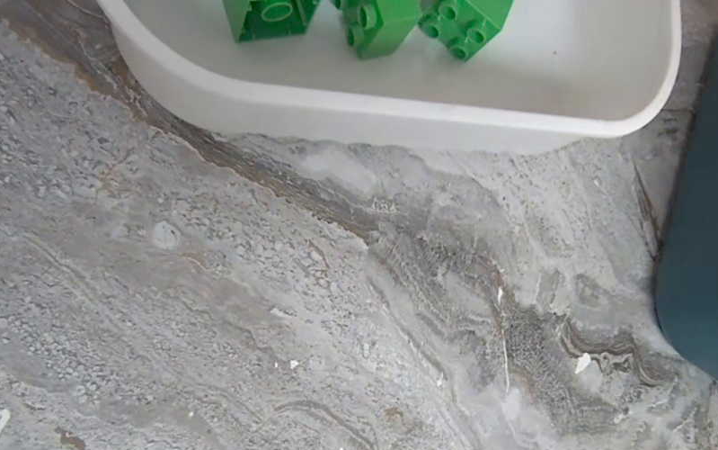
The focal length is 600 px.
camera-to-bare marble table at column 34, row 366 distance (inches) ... 9.0
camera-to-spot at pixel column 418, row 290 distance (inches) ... 11.3
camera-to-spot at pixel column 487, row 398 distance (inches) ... 11.4
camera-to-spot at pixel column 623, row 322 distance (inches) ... 12.9
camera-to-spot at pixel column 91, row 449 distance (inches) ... 9.0
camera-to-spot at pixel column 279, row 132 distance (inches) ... 10.1
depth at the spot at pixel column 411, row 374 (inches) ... 10.9
